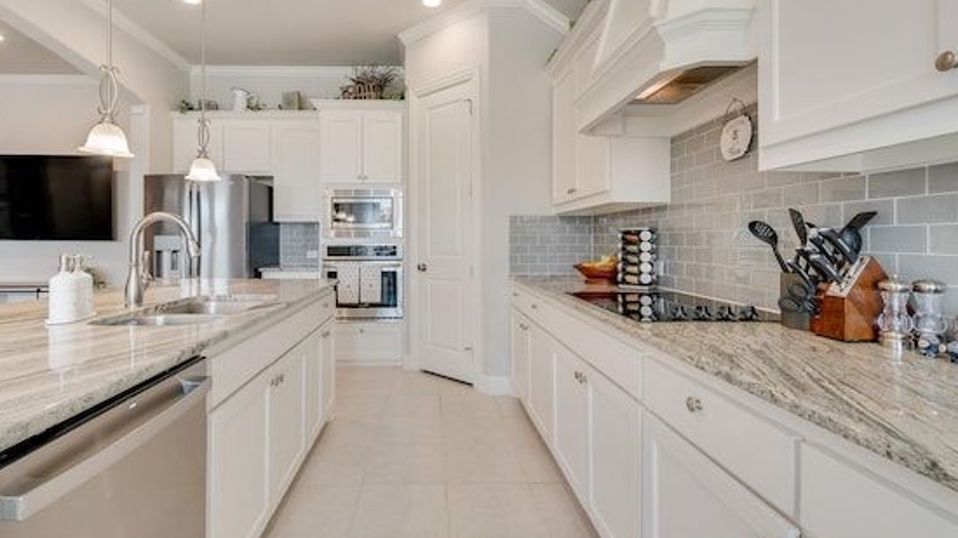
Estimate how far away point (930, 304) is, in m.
1.01
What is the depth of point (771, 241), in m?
1.42
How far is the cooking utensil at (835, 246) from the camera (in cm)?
119.9
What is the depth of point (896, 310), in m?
1.04
